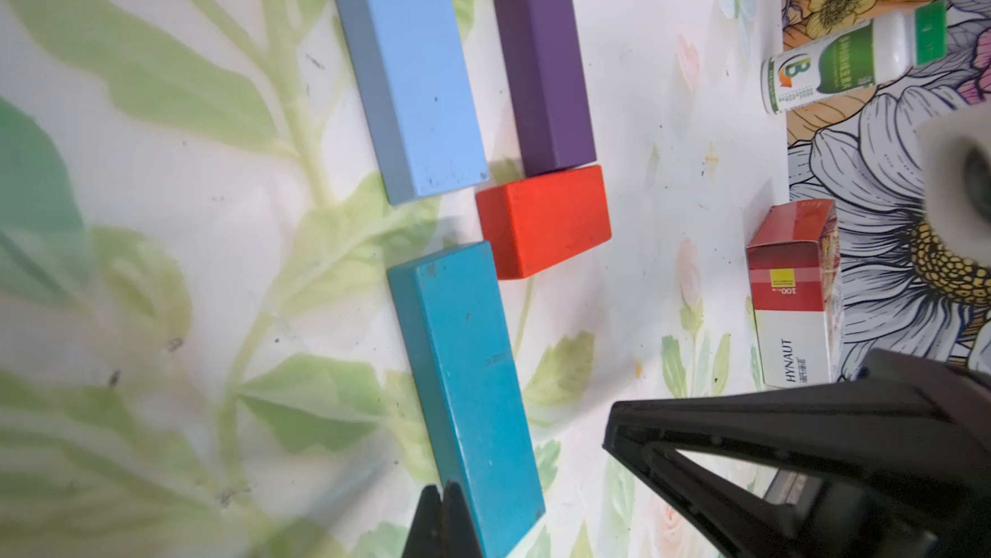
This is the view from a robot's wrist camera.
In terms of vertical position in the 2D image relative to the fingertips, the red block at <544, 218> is further up.
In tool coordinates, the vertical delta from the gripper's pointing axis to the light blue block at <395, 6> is 11 cm up.
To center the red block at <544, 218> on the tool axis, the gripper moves 3 cm right and 5 cm up.
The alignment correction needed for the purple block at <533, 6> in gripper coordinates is 3 cm right and 11 cm up.
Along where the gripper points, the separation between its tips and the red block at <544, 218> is 7 cm.
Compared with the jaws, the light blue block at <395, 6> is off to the left.
